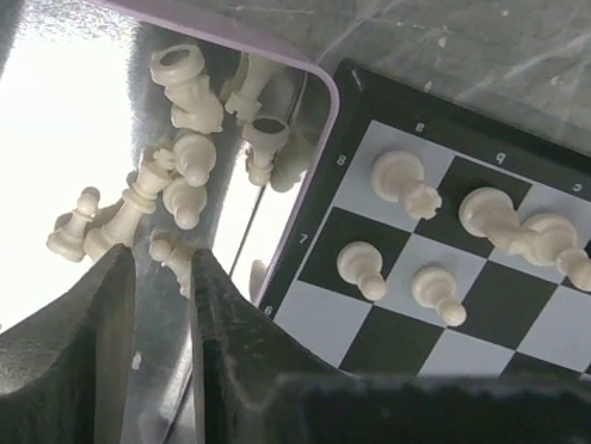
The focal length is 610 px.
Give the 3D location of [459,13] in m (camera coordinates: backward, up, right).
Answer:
(-0.216, 0.072, 0.055)

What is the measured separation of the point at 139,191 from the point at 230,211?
3.8cm

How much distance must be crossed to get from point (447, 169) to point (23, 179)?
0.15 m

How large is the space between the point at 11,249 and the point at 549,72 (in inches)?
8.18

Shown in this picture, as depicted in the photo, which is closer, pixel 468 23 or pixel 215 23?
pixel 215 23

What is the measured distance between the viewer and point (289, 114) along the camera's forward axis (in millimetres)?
216

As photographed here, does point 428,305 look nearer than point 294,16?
No

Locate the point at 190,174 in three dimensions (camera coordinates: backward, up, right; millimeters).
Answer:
(-205, 16, -36)

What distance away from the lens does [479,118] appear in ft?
0.71

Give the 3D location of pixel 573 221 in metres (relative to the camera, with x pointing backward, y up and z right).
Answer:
(-0.239, 0.001, 0.098)

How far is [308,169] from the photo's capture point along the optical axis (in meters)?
0.17

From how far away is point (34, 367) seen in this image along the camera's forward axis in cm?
7.3

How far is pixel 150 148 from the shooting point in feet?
0.69

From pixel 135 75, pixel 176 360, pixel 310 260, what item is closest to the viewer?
pixel 135 75

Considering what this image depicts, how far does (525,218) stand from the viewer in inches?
9.26

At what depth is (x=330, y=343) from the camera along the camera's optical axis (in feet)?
0.80

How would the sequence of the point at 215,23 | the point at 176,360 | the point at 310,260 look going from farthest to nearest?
the point at 176,360 → the point at 310,260 → the point at 215,23

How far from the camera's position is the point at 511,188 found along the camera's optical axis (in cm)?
22.9

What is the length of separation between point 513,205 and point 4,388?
20.2 centimetres

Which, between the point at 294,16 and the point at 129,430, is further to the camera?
the point at 129,430

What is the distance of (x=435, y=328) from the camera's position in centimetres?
24.9

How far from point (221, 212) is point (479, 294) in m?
0.10

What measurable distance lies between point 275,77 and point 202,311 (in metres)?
0.13
